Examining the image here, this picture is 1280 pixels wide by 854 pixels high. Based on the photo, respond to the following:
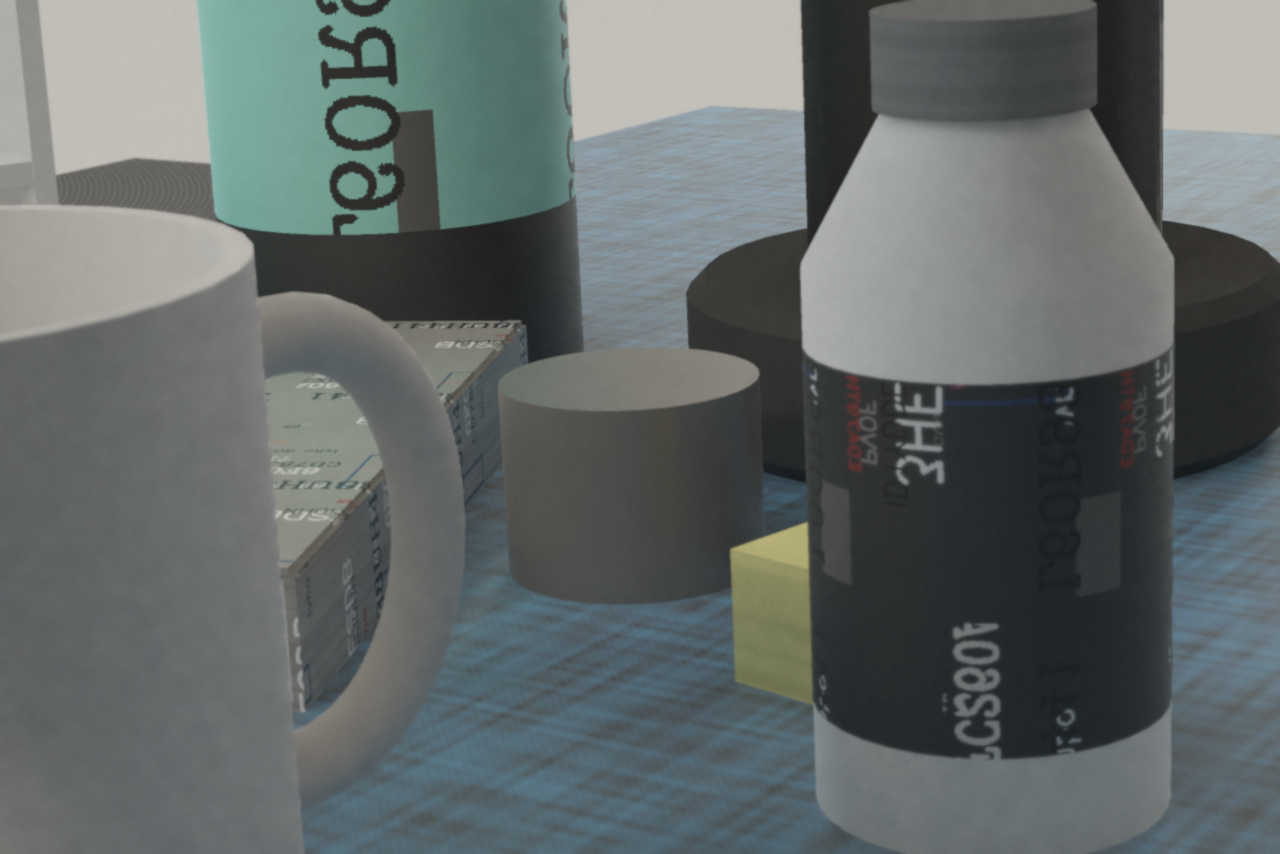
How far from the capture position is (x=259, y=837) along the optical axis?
0.960 ft

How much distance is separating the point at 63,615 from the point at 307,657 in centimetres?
16.4

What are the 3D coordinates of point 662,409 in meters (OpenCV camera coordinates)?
(0.004, -0.003, 0.463)

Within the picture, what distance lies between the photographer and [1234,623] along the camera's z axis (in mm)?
448

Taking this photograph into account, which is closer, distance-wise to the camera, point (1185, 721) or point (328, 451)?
point (1185, 721)

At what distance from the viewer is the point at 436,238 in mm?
613

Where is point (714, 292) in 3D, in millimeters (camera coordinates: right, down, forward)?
(16, -28, 558)

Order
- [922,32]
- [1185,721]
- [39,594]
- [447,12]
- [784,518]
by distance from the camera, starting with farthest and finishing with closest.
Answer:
[447,12] > [784,518] > [1185,721] > [922,32] > [39,594]

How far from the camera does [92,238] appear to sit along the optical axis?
0.33 m

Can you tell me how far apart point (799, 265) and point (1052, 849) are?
0.24m

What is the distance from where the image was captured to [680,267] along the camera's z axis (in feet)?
2.49

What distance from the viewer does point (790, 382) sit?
1.746 feet

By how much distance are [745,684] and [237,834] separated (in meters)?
0.15

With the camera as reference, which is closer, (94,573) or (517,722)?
(94,573)

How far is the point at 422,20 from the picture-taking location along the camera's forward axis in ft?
1.97

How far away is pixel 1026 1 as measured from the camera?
0.36 m

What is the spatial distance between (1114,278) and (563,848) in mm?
109

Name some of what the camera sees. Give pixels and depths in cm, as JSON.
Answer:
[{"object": "mug", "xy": [187, 540], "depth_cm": 27.6}, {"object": "bottle", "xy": [989, 451], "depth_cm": 34.5}]
